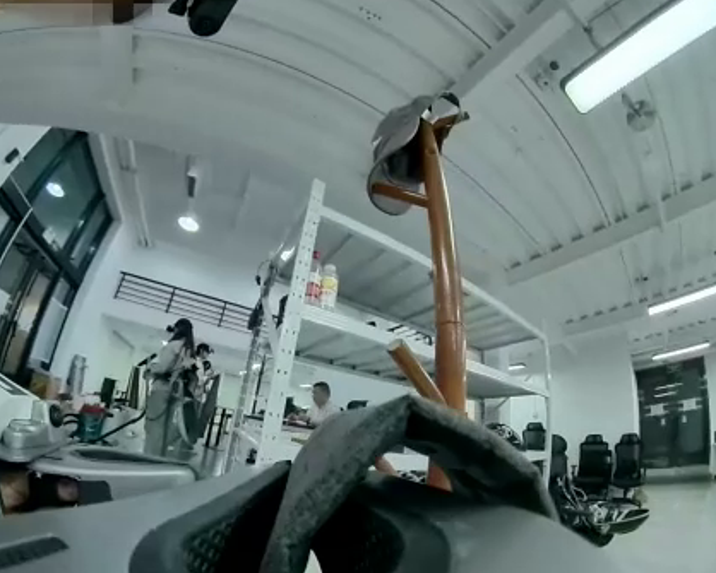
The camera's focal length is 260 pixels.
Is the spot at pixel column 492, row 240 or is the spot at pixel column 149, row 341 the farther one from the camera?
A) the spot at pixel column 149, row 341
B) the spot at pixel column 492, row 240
A)
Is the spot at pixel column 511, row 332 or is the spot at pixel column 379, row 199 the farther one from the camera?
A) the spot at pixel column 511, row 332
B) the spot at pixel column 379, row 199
A)
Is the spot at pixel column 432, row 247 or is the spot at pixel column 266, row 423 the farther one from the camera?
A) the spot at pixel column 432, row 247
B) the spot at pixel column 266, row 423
B)
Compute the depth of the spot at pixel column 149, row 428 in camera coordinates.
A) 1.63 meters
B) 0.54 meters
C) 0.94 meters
A)
